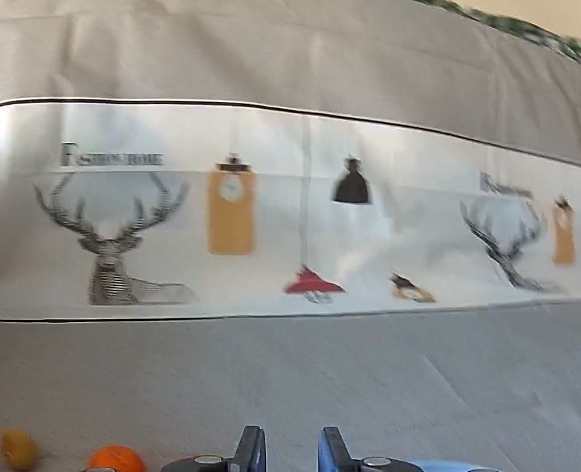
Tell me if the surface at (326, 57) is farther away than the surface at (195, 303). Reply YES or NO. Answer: YES
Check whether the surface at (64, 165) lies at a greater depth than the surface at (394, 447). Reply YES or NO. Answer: YES
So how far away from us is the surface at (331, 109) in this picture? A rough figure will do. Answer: 0.67 meters
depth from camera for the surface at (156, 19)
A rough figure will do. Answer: 0.59 meters
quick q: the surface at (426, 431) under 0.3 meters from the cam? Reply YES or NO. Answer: NO
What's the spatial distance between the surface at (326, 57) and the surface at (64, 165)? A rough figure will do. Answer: 0.37 meters
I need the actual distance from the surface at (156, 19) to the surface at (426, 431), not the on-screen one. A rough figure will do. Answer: 0.57 meters
